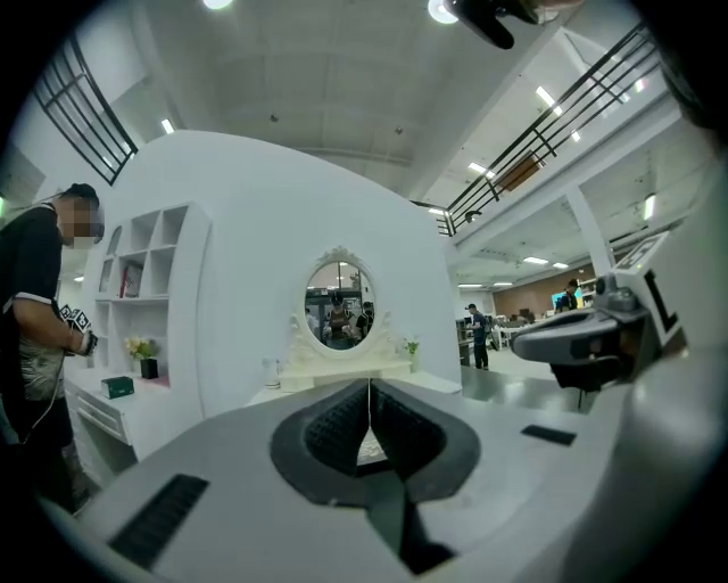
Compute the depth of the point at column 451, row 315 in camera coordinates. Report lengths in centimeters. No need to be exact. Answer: 127 centimeters.
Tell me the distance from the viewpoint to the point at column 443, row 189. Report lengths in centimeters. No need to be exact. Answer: 500 centimeters.
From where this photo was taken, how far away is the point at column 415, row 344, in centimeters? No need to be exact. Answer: 103 centimeters.
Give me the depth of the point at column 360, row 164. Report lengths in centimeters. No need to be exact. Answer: 457 centimeters.
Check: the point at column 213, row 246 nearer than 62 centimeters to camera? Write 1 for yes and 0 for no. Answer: 0
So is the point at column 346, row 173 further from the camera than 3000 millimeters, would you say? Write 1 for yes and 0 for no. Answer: 0
